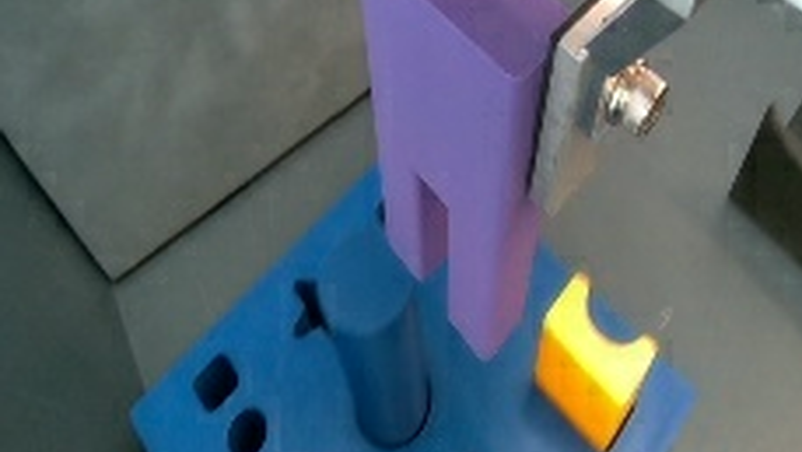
Can you estimate how long the tall blue cylinder seen at (x=365, y=296) is? (Unit: cm)

From one end to the other, the tall blue cylinder seen at (x=365, y=296) is roughly 10.2 cm.

For a two-finger grasp, how wide is the tall blue cylinder seen at (x=365, y=296)? (Unit: cm)

The breadth of the tall blue cylinder seen at (x=365, y=296) is about 3.5 cm.

How much distance separates the camera from the tall blue cylinder seen at (x=365, y=296)? (Unit: cm)

The tall blue cylinder seen at (x=365, y=296) sits 22.7 cm from the camera.

